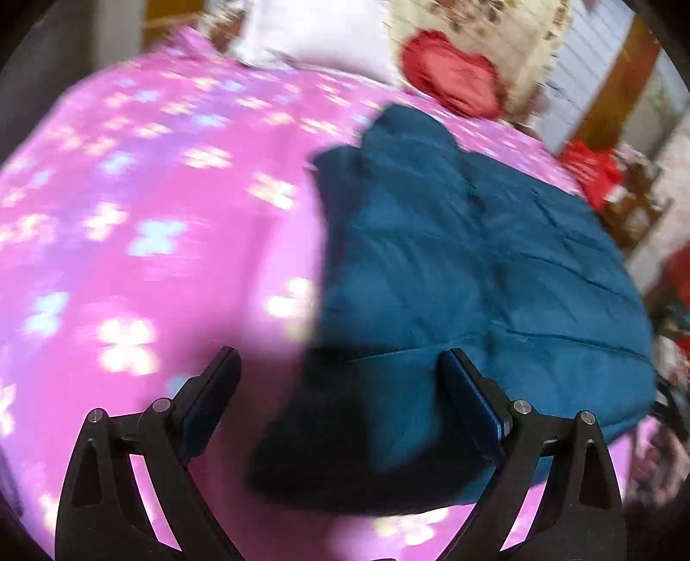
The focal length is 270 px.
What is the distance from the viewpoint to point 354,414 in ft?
0.299

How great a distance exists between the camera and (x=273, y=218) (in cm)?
16.9

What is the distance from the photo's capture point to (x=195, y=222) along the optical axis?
0.152m

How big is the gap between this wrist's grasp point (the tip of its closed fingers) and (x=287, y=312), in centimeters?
3.4

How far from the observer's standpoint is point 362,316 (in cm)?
11.8

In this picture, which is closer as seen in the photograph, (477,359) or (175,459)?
(175,459)

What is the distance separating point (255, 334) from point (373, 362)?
59 mm

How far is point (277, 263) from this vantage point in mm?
151

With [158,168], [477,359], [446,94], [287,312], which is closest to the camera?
[477,359]

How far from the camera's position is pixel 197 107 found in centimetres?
24.5

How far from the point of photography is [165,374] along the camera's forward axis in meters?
0.101

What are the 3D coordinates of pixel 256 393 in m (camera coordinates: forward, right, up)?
(0.108, -0.038, -0.049)

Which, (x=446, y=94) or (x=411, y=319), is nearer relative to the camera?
(x=411, y=319)

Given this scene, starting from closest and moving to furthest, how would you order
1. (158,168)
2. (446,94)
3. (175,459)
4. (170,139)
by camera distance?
(175,459) → (158,168) → (170,139) → (446,94)

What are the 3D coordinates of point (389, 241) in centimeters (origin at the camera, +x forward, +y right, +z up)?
(14.0, 2.5, 2.3)

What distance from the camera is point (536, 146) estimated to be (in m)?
0.670

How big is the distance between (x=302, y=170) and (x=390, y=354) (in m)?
0.166

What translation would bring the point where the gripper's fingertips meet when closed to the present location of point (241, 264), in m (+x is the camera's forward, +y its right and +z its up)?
(0.013, -0.057, 0.045)

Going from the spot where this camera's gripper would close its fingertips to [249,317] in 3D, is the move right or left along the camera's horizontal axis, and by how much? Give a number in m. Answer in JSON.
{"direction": "left", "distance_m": 0.046}

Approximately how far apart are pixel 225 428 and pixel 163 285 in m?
0.083

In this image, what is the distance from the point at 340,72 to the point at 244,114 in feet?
1.258

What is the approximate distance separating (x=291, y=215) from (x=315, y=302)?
0.067 m

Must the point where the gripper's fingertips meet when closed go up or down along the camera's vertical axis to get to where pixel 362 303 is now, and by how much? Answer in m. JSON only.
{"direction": "up", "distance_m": 0.025}

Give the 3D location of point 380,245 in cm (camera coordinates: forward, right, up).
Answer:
(13.8, 2.0, 2.0)

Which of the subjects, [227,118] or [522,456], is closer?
[522,456]

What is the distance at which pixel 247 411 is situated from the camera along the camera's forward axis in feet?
0.336

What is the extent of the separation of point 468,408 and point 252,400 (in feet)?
0.292
